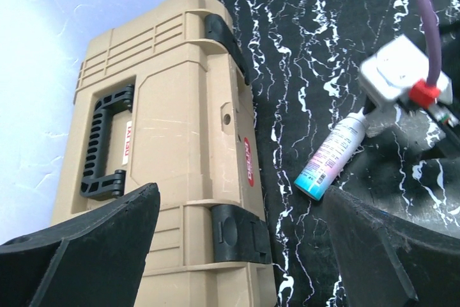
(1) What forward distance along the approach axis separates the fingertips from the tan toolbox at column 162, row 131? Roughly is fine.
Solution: About 13 cm
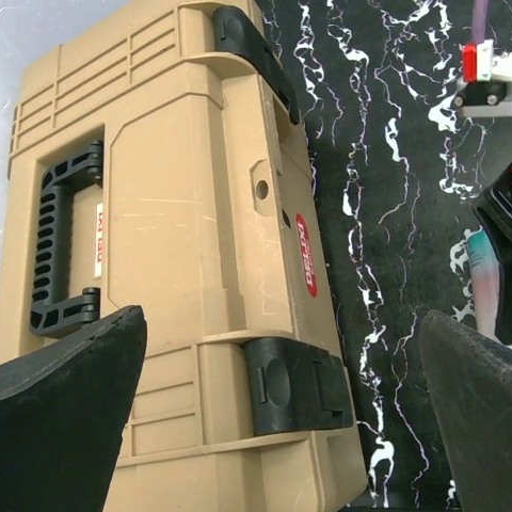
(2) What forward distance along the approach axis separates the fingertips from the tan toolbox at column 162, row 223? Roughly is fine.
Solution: About 12 cm
